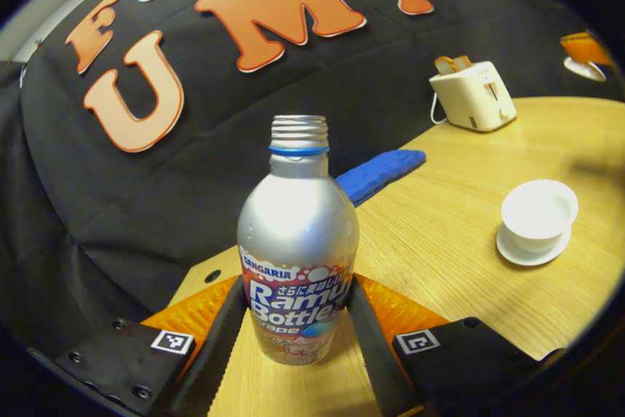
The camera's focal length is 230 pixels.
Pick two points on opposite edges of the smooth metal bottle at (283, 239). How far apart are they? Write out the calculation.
Real size ≈ 5.5 cm
Edges: (237, 239), (358, 239)
Size in the image = 358 - 237 = 121 px
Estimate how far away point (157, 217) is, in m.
0.519
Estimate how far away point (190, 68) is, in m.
0.402
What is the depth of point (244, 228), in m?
0.101
